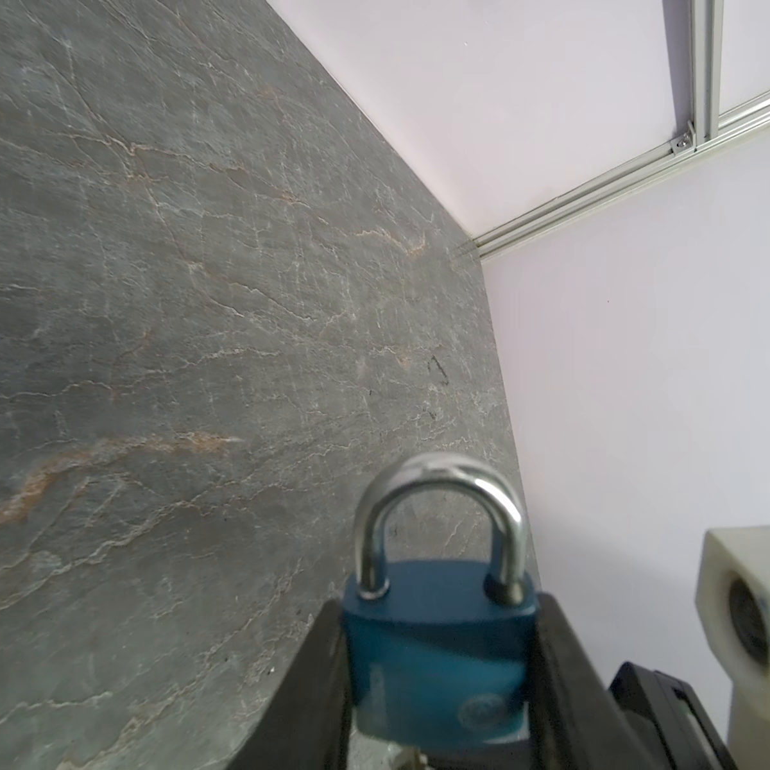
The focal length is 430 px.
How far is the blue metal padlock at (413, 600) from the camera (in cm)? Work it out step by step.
Real size: about 3.6 cm
Opposite edges: (343, 600), (536, 600)
Size in pixels = 536 - 343 = 193 px
Depth = focal length * real size / size in pixels = 430 * 3.6 / 193 = 8.0 cm
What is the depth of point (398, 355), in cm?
44.9
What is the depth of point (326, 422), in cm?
32.9
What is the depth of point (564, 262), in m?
0.775
